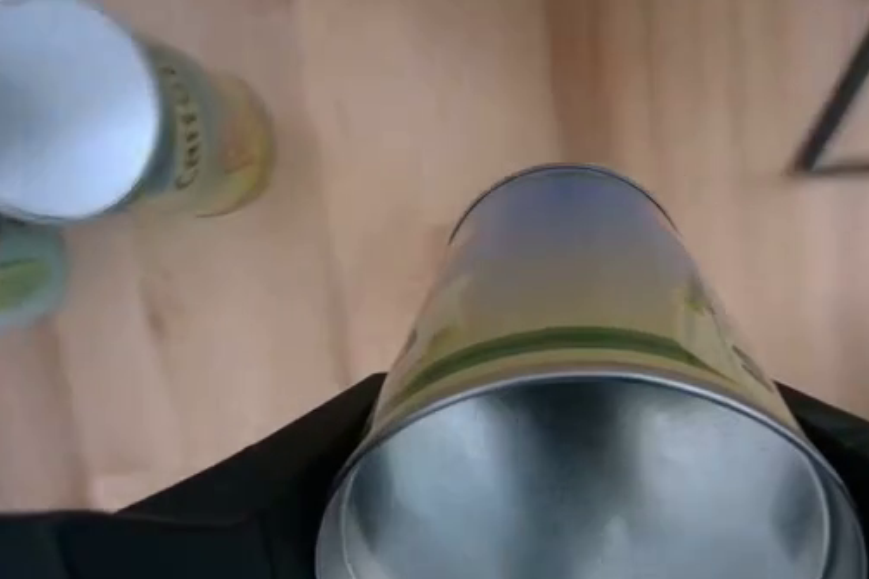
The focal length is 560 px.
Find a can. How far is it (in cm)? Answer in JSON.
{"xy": [109, 128], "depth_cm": 16.2}
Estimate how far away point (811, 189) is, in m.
0.28
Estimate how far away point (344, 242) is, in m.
0.27
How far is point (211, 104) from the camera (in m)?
0.20
